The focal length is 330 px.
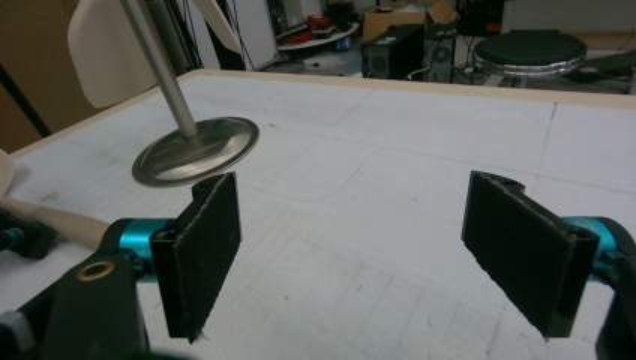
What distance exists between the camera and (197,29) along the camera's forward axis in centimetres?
171.8

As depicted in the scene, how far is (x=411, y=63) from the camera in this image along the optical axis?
171.8cm

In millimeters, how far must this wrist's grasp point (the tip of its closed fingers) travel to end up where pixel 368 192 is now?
156

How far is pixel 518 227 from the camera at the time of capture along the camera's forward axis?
0.080m

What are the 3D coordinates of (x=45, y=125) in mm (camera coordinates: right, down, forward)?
(-1322, -264, 1571)

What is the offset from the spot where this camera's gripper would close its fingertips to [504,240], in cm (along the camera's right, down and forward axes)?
(4.0, 1.0, -2.7)

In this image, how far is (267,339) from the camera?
0.180m

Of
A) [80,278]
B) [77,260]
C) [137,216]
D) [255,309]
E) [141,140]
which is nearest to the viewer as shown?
[80,278]

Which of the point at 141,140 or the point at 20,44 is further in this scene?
the point at 20,44

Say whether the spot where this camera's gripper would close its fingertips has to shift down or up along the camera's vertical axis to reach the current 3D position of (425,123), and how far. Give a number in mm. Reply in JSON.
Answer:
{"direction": "up", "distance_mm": 64}

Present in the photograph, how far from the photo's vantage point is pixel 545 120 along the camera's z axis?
0.303 metres

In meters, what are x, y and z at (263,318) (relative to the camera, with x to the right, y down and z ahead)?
(-0.032, 0.082, 0.191)

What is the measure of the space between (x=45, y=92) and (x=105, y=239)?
1.959m

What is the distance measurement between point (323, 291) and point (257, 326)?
4.3 centimetres

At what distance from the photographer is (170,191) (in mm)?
318

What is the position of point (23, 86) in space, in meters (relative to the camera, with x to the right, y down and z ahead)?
(-1.342, -0.426, 1.476)

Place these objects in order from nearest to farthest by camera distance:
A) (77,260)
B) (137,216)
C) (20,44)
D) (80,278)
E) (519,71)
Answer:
(80,278) < (77,260) < (137,216) < (519,71) < (20,44)

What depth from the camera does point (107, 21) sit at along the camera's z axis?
30.5 cm

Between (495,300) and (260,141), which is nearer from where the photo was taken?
(495,300)

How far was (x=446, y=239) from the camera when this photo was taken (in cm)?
21.4

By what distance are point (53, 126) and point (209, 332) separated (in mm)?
1906

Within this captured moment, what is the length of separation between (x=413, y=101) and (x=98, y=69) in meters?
0.331

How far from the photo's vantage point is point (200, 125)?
1.353 ft

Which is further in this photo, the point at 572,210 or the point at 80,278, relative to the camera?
the point at 572,210

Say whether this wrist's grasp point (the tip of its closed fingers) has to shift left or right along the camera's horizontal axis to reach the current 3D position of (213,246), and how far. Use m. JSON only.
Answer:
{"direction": "left", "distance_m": 0.035}

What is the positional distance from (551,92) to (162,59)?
400 millimetres

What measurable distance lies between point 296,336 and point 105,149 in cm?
38.6
